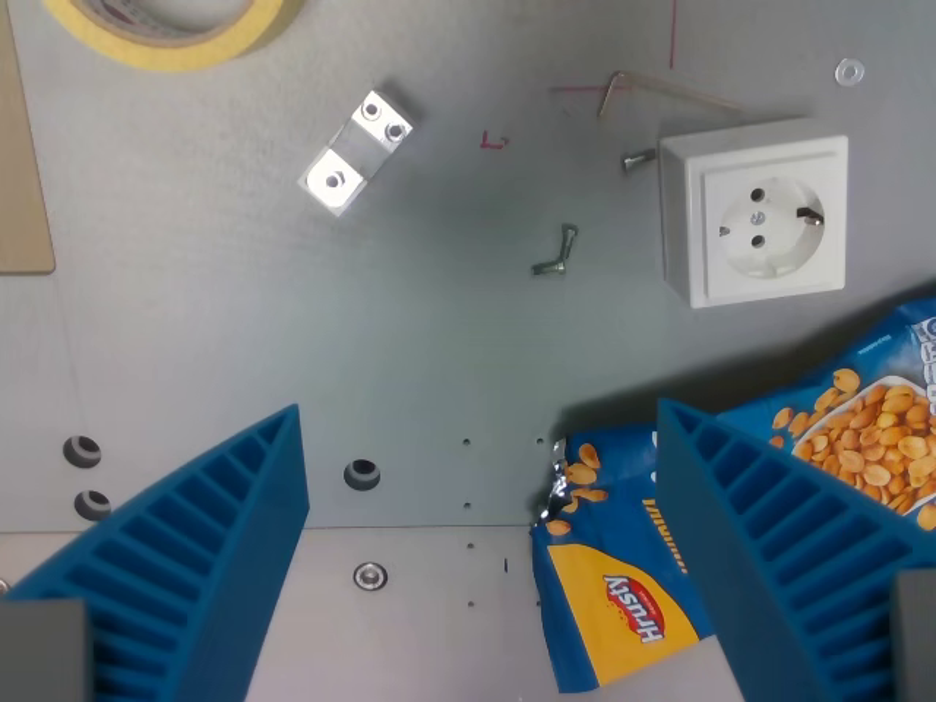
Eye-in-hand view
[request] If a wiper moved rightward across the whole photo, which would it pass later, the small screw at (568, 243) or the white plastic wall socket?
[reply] the white plastic wall socket
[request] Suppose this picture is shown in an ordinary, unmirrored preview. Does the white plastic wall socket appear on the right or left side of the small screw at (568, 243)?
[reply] right
